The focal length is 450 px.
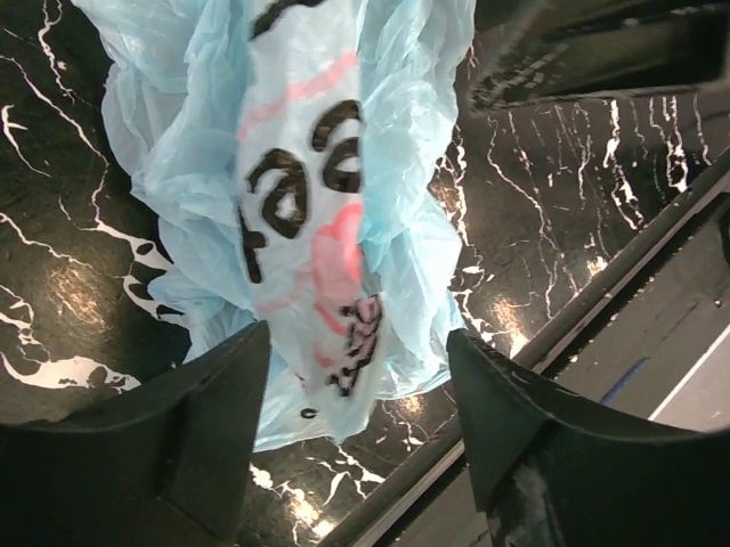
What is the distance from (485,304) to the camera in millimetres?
291

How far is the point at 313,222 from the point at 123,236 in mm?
116

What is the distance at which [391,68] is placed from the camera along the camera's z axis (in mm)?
164

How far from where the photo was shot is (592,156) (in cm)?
30.8

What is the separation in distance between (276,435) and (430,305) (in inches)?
3.61

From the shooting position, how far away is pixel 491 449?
10.1 centimetres

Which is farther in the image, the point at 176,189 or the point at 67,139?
the point at 67,139

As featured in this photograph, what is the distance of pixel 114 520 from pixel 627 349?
39.5cm

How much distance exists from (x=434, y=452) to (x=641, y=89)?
0.787ft

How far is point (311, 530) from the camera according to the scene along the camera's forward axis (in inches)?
10.47

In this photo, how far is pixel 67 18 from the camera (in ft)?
0.56

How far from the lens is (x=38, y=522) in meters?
0.05

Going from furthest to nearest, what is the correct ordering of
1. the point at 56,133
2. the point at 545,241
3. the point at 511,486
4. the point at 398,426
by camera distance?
the point at 545,241, the point at 398,426, the point at 56,133, the point at 511,486

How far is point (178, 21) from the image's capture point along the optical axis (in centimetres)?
14.8

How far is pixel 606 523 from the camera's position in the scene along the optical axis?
0.185 feet

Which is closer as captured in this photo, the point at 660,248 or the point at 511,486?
the point at 511,486

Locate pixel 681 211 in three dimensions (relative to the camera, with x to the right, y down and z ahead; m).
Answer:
(0.263, -0.055, 0.367)

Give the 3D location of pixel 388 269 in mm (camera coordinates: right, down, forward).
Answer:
(9, -3, 179)

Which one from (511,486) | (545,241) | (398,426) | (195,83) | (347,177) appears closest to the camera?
(511,486)

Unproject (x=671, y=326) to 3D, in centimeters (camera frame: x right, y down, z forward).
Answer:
(26.6, 4.3, 38.5)

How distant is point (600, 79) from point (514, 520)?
5.54 inches

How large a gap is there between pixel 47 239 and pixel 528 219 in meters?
0.26

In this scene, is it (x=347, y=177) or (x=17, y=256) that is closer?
(x=347, y=177)
